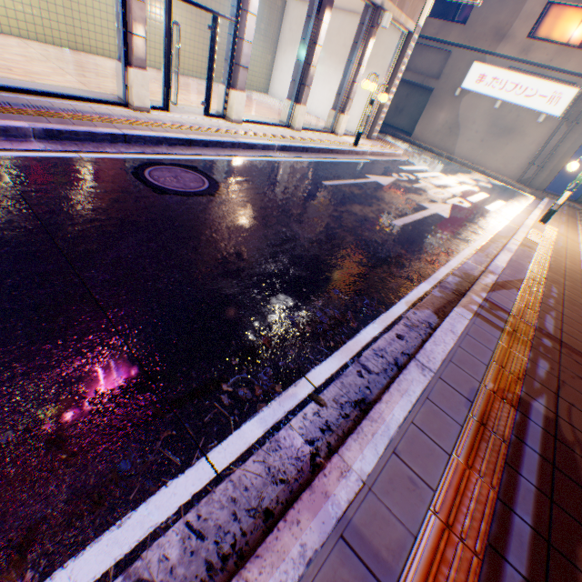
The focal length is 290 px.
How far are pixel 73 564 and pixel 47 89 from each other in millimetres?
8573

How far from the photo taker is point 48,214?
334 cm

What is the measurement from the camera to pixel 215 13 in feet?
23.2

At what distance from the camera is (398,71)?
42.9 ft

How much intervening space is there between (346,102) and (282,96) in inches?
274

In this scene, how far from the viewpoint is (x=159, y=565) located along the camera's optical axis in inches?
56.7

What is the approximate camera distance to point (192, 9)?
12609mm

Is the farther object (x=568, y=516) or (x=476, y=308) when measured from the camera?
(x=476, y=308)

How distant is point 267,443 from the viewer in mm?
2043

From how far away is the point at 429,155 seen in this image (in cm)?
1945

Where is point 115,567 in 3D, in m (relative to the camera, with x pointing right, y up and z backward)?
(-0.85, -1.33, -1.40)

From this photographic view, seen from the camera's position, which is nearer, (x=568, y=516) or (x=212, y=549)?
(x=212, y=549)

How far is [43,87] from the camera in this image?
6285 mm

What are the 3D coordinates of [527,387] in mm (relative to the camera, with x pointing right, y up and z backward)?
(2447, -1000, -3006)

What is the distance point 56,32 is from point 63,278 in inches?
523

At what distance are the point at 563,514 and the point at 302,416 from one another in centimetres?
192

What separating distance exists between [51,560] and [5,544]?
226mm

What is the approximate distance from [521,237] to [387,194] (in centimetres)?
376

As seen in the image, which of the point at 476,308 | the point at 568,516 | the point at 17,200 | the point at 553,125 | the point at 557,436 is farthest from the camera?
the point at 553,125

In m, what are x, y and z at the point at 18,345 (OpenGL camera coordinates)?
(-1.96, -0.39, -2.09)

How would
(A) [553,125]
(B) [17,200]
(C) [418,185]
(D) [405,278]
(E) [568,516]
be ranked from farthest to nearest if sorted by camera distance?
(A) [553,125] > (C) [418,185] > (D) [405,278] > (B) [17,200] > (E) [568,516]

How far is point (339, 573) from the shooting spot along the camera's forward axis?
145 centimetres

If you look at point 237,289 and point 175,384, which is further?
point 237,289
